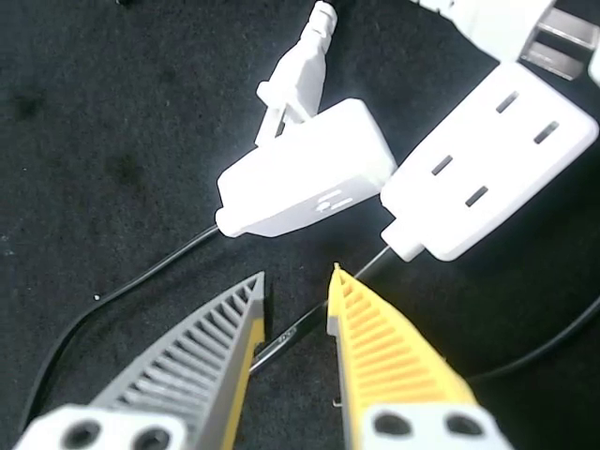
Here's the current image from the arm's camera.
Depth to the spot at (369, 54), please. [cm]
Roughly 14.3 centimeters.
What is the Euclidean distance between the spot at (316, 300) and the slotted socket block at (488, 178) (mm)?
I'd say 64 millimeters.
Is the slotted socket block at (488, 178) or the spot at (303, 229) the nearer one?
It's the slotted socket block at (488, 178).
